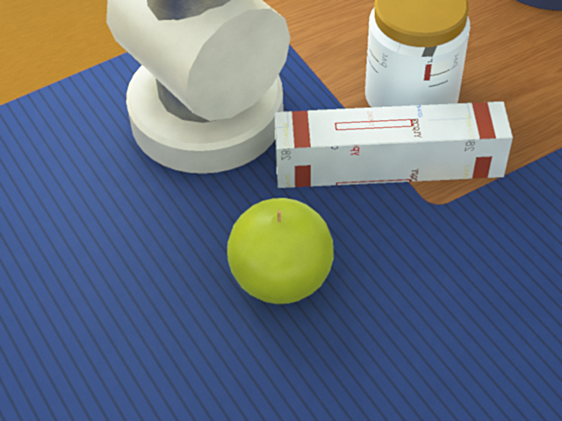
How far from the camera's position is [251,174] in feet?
2.70

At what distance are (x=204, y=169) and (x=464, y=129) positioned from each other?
0.21 metres

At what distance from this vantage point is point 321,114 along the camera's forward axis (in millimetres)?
798

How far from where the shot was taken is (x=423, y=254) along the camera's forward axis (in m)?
0.77

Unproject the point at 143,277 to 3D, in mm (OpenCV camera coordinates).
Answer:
(-103, 50, 763)

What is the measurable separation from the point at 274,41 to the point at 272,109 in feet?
0.23

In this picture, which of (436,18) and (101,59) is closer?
(436,18)

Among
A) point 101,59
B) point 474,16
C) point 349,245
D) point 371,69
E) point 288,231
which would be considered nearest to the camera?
point 288,231

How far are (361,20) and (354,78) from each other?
77 millimetres

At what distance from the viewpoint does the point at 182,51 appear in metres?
0.73

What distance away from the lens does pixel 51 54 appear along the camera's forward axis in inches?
53.03

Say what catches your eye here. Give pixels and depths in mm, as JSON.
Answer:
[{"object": "box", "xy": [392, 144], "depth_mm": 779}]

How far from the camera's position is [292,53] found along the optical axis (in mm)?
913

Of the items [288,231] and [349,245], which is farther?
[349,245]

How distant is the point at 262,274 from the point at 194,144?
0.491 ft

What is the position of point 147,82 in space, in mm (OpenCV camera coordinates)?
(-110, -106, 844)

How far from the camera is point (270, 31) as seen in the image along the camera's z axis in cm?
75.9

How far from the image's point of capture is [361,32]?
3.044 feet
